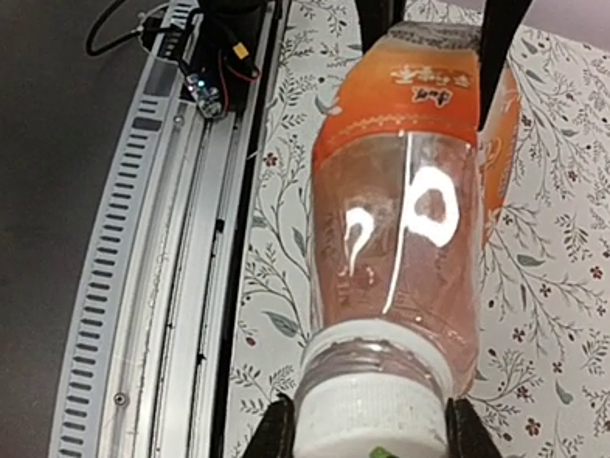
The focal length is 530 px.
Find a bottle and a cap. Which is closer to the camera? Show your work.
Bottle: at (401, 205), depth ≈ 10.8 cm
Cap: at (370, 449), depth ≈ 7.2 cm
Comparison: 7.2 < 10.8
Closer: cap
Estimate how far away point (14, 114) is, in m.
0.460
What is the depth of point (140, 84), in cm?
52.2
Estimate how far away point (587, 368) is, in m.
0.478
